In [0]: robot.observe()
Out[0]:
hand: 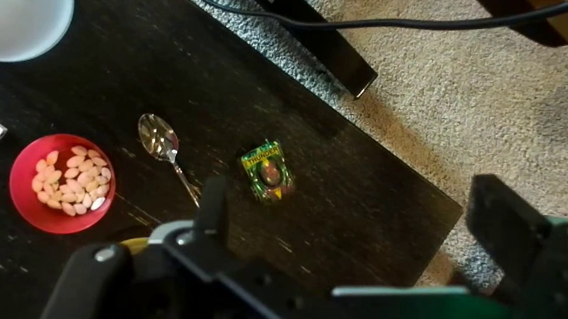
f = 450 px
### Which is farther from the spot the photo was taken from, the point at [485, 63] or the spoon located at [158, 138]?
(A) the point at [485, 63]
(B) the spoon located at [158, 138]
A

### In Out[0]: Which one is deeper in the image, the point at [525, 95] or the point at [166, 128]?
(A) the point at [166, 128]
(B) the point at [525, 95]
B

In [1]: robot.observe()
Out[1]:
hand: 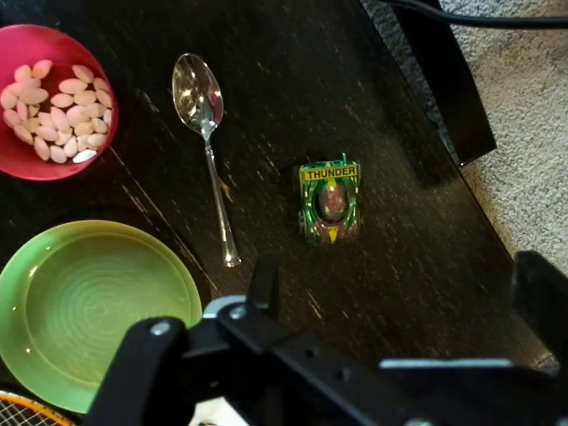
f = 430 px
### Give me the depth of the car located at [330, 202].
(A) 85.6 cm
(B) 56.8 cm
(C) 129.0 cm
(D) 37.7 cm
D

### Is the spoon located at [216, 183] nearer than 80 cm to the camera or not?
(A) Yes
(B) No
A

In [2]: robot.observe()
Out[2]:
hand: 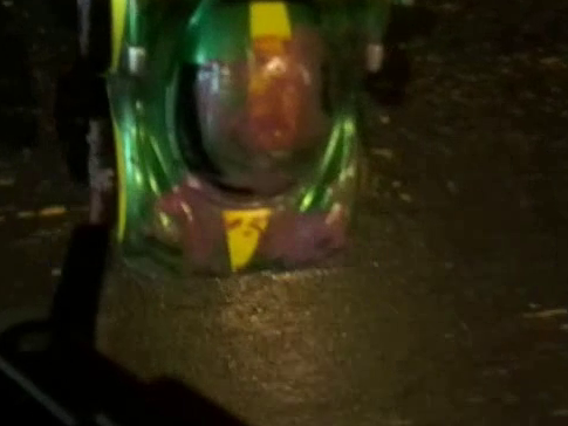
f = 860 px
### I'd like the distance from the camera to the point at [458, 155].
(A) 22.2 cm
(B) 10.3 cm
A

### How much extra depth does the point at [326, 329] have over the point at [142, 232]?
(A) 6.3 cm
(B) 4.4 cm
A

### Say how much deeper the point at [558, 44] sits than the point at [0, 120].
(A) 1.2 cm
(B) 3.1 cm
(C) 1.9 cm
B

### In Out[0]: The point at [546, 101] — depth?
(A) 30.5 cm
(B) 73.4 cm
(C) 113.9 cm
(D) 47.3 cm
C

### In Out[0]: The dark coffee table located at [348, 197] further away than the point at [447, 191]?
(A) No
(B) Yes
A

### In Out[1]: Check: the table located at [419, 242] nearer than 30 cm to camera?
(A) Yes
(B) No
B

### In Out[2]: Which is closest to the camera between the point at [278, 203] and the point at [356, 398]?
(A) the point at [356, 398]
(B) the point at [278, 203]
B

